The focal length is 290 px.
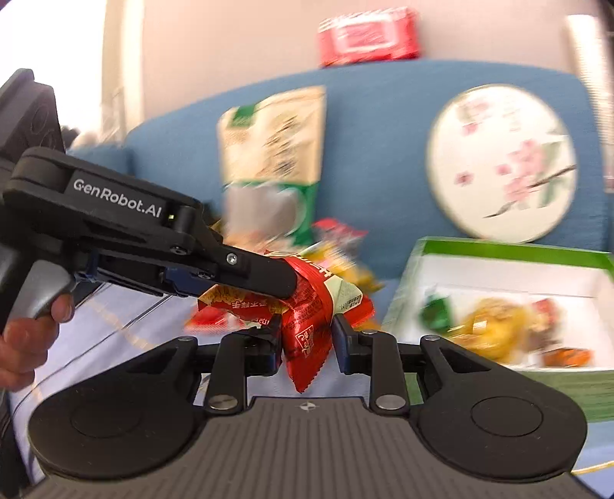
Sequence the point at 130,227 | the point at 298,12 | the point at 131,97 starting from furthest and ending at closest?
the point at 131,97 > the point at 298,12 > the point at 130,227

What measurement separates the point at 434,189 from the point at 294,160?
0.632 ft

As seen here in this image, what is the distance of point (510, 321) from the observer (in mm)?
201

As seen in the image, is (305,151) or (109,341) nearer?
(109,341)

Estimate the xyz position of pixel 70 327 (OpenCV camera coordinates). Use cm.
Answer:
(-37.2, 11.7, 31.4)

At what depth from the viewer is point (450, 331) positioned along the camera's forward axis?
0.244 m

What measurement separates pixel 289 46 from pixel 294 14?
78 mm

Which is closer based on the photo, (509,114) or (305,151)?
(509,114)

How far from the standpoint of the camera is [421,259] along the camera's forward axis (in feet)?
1.107

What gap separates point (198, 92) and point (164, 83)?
16.1 cm

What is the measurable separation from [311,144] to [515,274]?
32.4 cm

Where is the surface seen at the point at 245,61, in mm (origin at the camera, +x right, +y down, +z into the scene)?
(-138, -409, 505)

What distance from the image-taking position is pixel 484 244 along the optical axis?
11.98 inches

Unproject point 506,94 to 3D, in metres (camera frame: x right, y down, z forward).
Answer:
(0.240, -0.192, 0.249)

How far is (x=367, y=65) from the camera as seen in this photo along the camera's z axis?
371 millimetres

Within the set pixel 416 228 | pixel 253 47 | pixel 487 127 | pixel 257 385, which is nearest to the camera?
pixel 257 385

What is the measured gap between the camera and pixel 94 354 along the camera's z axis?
263mm

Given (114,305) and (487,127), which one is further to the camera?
(114,305)

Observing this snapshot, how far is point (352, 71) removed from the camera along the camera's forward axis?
381 mm

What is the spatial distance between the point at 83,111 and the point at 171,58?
394 mm

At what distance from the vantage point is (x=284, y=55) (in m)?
0.467

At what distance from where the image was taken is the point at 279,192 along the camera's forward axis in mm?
389

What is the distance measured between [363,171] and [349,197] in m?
0.043
